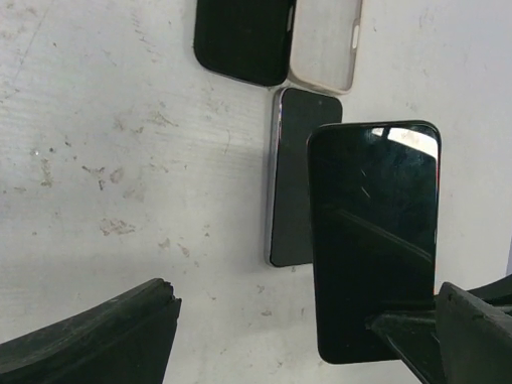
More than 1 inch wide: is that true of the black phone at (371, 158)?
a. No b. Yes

b

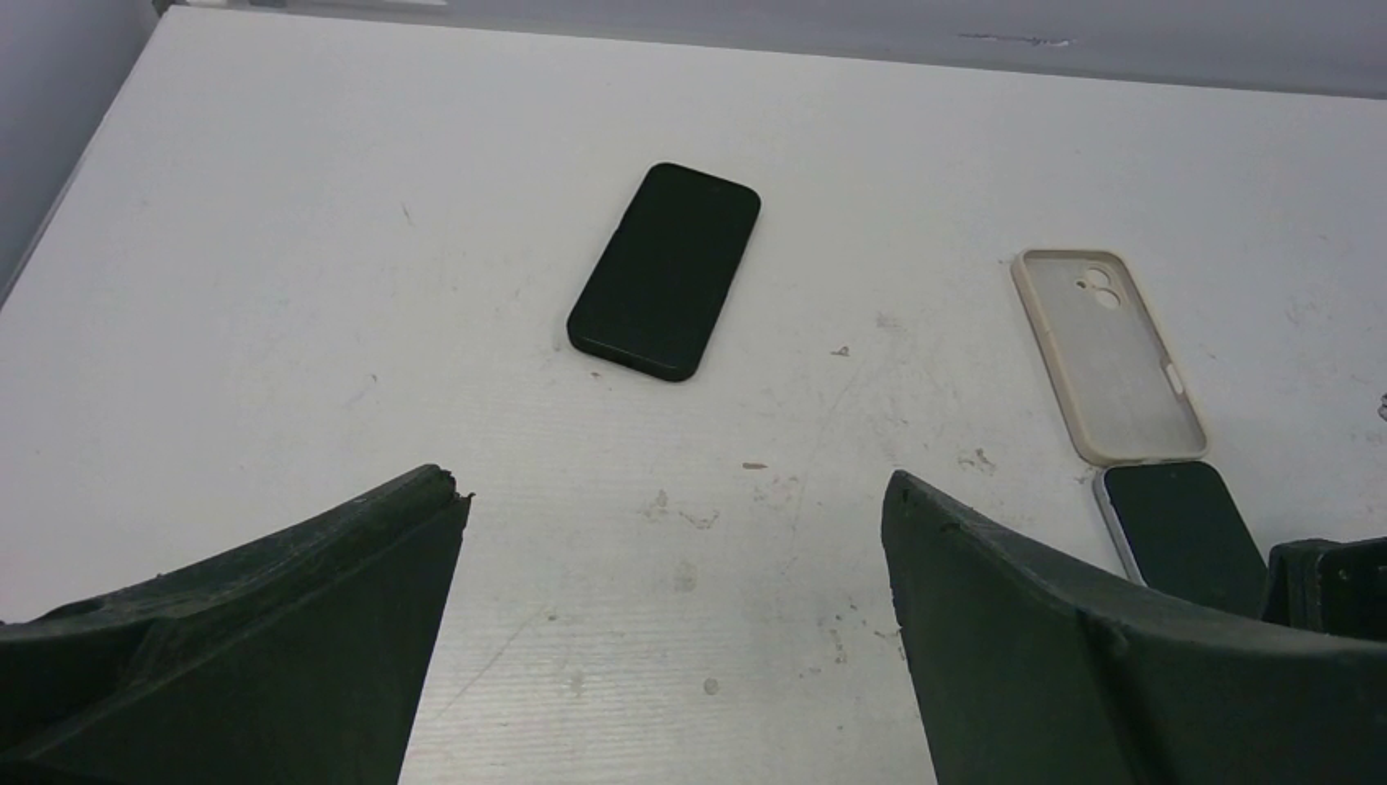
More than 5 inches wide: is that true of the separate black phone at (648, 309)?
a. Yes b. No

b

